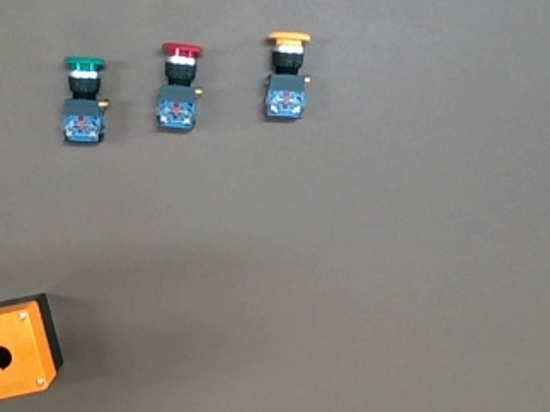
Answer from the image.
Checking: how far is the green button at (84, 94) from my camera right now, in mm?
Estimated at 600 mm.
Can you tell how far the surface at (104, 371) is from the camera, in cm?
About 65.5 cm.
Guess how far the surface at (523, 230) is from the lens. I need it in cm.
Its depth is about 66.7 cm.
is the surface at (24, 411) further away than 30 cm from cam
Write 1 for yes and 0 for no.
1
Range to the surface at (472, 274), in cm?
Maybe 66.9 cm.
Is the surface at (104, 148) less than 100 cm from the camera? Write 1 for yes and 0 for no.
1
